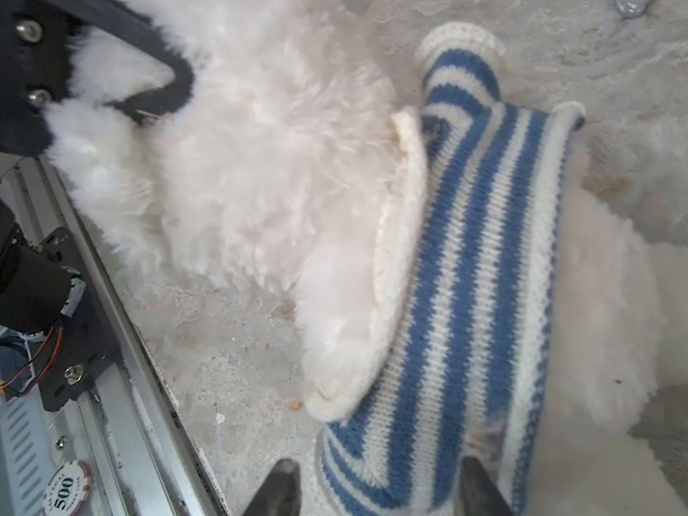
<question>How far apart are the jaw tips and the blue-and-white striped knitted garment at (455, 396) in cm? Tell me briefly.</question>
<answer>Roughly 3.8 cm.</answer>
<question>Suppose you drive the end effector forward by 2 cm. Would you still come up short of the fluffy white plush teddy bear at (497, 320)?</question>
<answer>yep</answer>
<question>For the fluffy white plush teddy bear, what's the left/right correction for the gripper in cm? Tell me briefly.</question>
<answer>For the fluffy white plush teddy bear: 3.8 cm right.</answer>
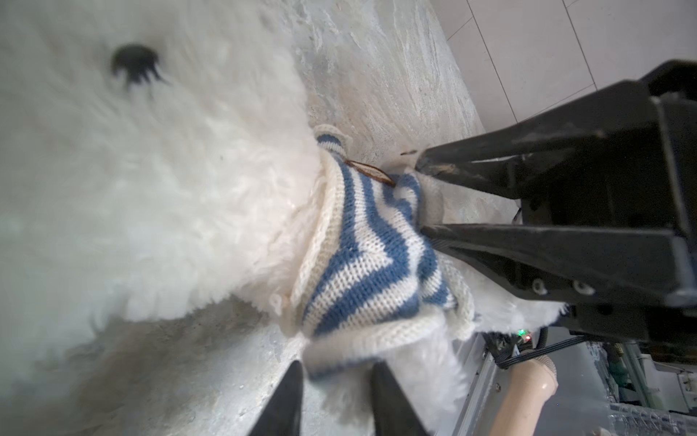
<question>How far apart are the jaw tips and the fluffy white plush teddy bear at (165, 167) in cm? Tell me briefly.</question>
<answer>Roughly 8.6 cm.</answer>
<question>For the blue-and-white striped knitted garment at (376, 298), what's the left/right correction for the gripper in cm? Tell me briefly.</question>
<answer>For the blue-and-white striped knitted garment: 1.6 cm right.</answer>
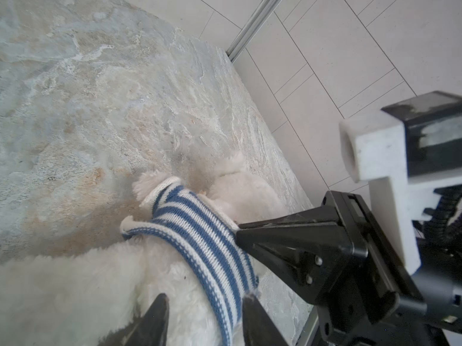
<question>How far apart are the jaw tips and the blue-and-white striped knit sweater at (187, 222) in cm? Tell me briefly.</question>
<answer>Roughly 8.0 cm.</answer>
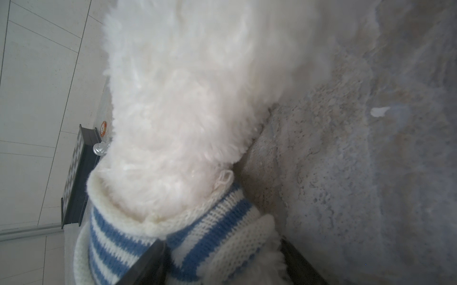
<question>How far apart are the jaw tips and the blue-and-white striped knit sweater at (215, 246) in cm? Tell me briefly.</question>
<answer>Roughly 2.5 cm.</answer>
